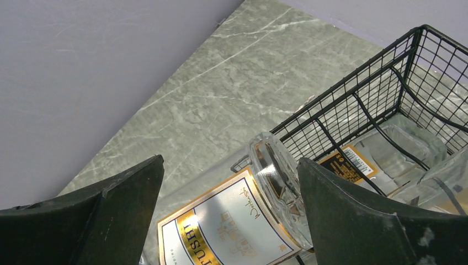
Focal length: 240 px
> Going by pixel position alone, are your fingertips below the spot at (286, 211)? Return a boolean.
false
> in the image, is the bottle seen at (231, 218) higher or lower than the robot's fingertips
lower
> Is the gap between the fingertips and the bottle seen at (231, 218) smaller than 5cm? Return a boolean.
true
